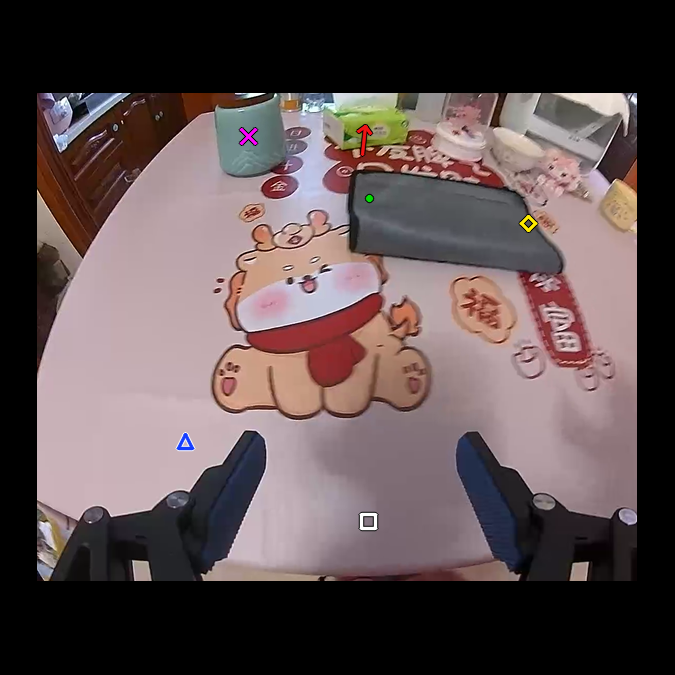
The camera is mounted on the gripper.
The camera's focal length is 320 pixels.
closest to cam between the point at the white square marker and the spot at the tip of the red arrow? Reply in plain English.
The point at the white square marker, by the look of it.
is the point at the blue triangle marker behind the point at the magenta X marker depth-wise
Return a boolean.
False
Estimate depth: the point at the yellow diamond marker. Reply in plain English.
402 millimetres.
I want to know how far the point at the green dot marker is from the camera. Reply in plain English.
It's 404 millimetres away.
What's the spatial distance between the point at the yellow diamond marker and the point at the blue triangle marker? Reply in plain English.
Just about 530 millimetres.
